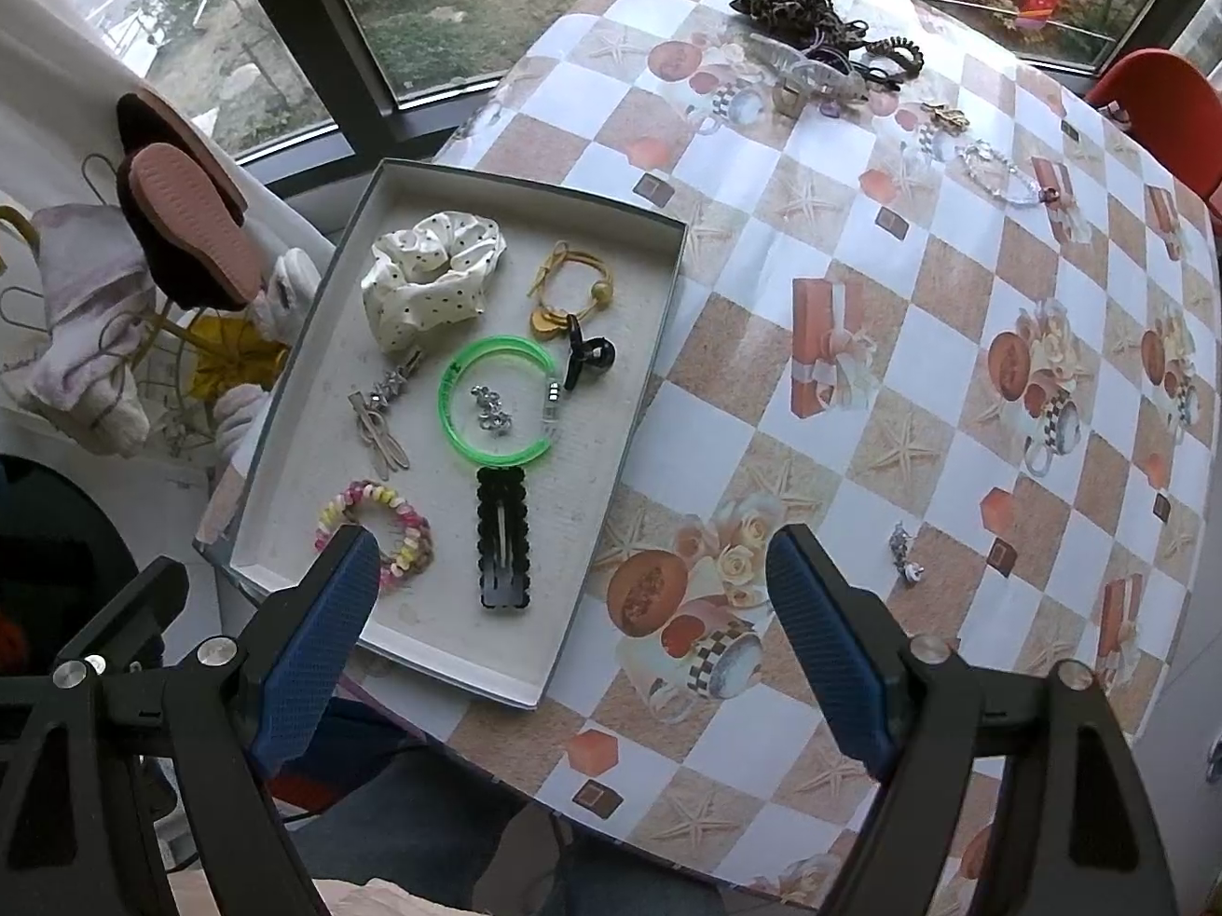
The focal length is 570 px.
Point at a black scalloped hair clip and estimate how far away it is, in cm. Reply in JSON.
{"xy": [501, 488], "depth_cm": 32.3}
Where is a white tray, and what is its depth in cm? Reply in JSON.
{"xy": [433, 623], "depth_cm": 31.1}
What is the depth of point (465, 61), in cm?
108.2
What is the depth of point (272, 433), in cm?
32.3
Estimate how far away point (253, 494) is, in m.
0.314
